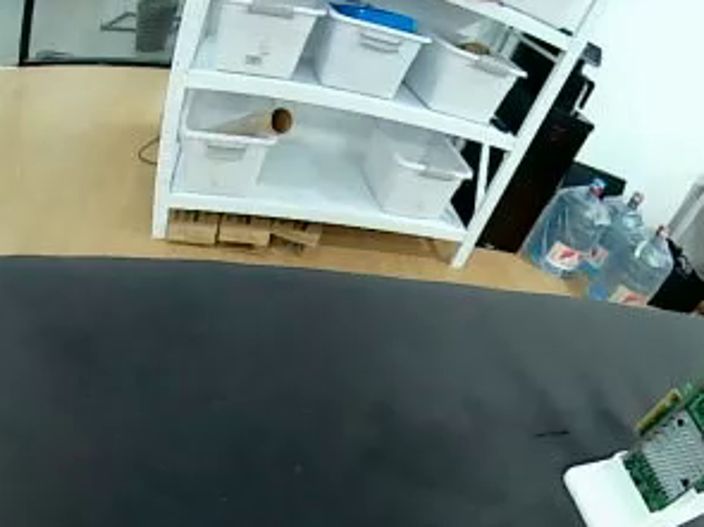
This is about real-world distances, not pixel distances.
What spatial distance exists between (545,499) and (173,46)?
326.9 centimetres

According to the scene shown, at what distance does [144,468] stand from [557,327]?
1.405 ft

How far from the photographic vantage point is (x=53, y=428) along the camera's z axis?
265mm

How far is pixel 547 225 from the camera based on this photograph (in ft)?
7.047

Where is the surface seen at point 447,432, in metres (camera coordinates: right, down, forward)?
(0.070, 0.125, 0.352)

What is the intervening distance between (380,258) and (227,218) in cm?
57.4

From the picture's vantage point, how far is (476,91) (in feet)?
4.963

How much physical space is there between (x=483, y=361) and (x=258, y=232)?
1343 millimetres

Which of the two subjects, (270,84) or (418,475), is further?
(270,84)

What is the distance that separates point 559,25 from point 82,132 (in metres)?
1.961

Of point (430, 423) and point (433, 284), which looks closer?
point (430, 423)

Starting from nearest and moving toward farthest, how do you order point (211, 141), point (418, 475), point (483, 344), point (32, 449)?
point (32, 449) < point (418, 475) < point (483, 344) < point (211, 141)

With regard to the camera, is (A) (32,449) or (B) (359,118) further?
(B) (359,118)

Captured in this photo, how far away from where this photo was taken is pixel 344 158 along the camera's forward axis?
200.6cm

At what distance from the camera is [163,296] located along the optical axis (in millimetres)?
382

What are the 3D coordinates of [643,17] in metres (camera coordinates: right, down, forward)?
(1.260, -1.242, 1.876)

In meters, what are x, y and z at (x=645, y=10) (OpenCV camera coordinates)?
(1.259, -1.271, 1.848)

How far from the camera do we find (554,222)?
2124 mm

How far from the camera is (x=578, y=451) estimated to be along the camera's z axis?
36.9 centimetres

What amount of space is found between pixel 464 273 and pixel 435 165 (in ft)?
1.519

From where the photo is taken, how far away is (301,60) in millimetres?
1498

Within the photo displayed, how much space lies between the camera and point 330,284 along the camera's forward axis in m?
0.454

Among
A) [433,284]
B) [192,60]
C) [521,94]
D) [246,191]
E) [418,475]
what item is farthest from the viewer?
[521,94]
